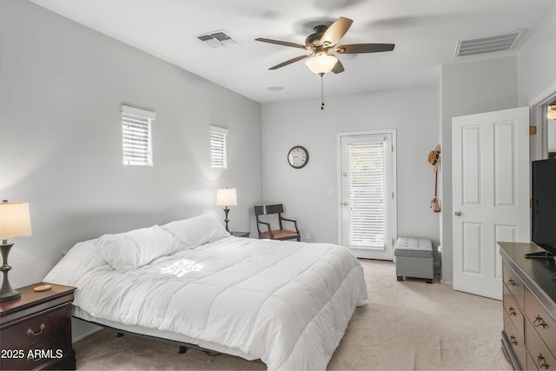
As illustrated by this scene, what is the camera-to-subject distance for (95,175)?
10.5ft

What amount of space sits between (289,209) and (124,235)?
3.57 metres

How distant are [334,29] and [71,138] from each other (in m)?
2.43

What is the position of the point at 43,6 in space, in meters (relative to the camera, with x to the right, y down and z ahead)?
(-1.92, -1.47, 2.78)

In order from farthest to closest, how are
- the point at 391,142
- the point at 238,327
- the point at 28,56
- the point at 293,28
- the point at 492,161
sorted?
the point at 391,142
the point at 492,161
the point at 293,28
the point at 28,56
the point at 238,327

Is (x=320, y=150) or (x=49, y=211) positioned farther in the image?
(x=320, y=150)

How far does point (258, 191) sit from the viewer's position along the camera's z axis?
20.7ft

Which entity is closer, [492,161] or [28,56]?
[28,56]

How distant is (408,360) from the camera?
260 cm

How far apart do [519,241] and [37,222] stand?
465cm

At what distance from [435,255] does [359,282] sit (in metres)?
2.37

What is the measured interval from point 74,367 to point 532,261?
3263 mm

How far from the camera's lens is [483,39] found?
3527mm

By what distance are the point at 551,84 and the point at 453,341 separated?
237 centimetres

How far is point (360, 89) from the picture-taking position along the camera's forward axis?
5520 mm

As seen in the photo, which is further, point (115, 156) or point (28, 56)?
point (115, 156)

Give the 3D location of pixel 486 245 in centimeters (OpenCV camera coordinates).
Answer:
(241, 69, 392)

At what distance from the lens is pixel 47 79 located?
2.81 m

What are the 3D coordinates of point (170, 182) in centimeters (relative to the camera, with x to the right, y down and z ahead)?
(-131, -3, 412)

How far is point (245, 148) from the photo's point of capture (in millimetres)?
5879

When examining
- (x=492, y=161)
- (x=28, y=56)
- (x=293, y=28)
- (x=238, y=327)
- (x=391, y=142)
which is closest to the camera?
(x=238, y=327)

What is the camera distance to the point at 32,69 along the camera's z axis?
2703 mm

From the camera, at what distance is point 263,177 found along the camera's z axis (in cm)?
645
